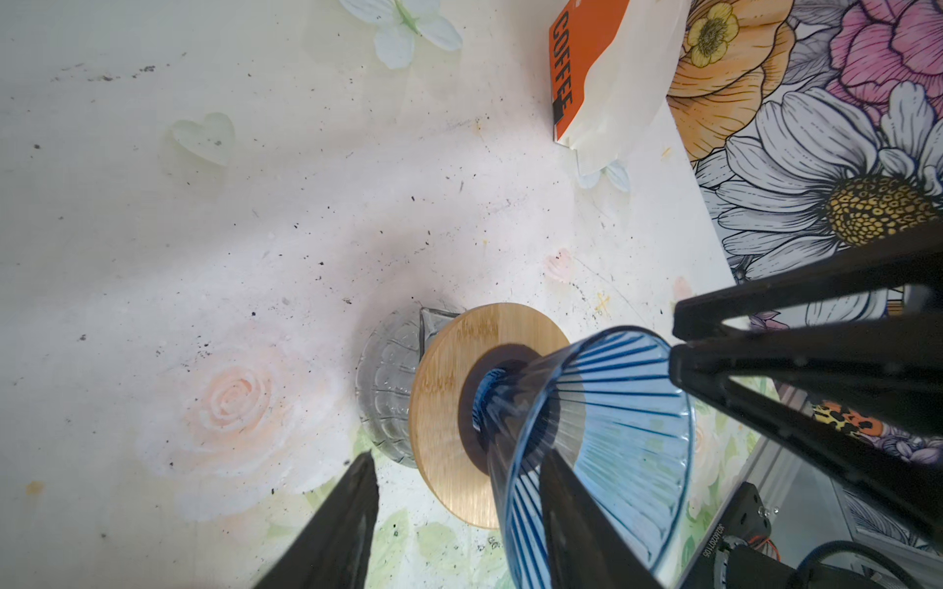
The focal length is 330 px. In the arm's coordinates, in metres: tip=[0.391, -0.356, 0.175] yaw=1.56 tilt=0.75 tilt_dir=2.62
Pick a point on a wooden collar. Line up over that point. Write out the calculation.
Wooden collar: at (448, 388)
Going straight down, the gripper lands at: (401, 429)
Gap right in the image ≈ 0.020 m
Gap up in the image ≈ 0.016 m
Image right, in the arm's axes = (cos(yaw), sin(yaw)) = (cos(1.56), sin(1.56)) = (0.011, 1.000)
Image up, in the arm's axes = (-sin(yaw), cos(yaw)) = (-1.000, 0.011)
Move = gap right · image right + gap up · image up = 0.020 · (0.011, 1.000) + 0.016 · (-1.000, 0.011) = (-0.016, 0.020) m
Target = tip + move = (0.391, -0.356) + (-0.016, 0.020) = (0.375, -0.336) m
Distance to move = √((-0.016)² + 0.020²) = 0.026 m
Already lined up (within 0.02 m)? 0.026 ≥ 0.02, so no
